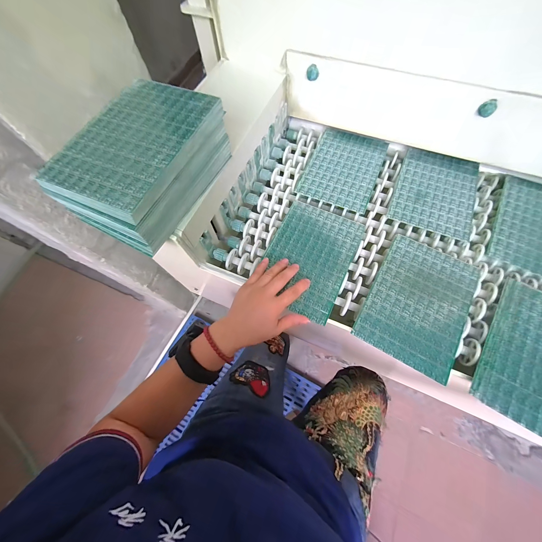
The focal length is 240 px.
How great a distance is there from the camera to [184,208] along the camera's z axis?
333 millimetres

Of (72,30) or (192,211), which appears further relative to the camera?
(72,30)

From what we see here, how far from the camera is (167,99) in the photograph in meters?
0.317

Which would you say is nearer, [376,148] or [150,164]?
[150,164]

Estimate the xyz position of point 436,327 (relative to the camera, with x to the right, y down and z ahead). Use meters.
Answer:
(0.248, 0.085, 0.354)

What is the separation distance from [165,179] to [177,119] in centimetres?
9.1

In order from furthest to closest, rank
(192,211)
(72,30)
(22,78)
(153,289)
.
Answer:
(153,289) > (72,30) > (22,78) > (192,211)

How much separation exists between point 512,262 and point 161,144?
22.16 inches

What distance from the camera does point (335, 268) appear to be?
0.397m

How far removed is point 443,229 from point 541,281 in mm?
166

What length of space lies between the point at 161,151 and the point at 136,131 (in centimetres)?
5.1

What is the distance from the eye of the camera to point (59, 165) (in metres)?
0.274

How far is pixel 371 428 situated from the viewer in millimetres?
529

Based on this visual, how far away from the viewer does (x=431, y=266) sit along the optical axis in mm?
392

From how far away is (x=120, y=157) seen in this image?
276 millimetres

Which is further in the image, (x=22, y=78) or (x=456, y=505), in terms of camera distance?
(x=456, y=505)

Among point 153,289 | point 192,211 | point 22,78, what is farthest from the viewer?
point 153,289

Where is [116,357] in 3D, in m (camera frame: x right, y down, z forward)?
(-0.910, 0.507, 1.394)

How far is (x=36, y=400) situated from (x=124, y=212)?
5.861 feet

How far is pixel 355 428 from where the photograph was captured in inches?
20.30

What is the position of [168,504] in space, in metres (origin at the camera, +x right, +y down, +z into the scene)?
(-0.091, 0.209, 0.211)

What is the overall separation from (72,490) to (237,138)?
0.468 meters

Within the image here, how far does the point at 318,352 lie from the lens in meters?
1.220
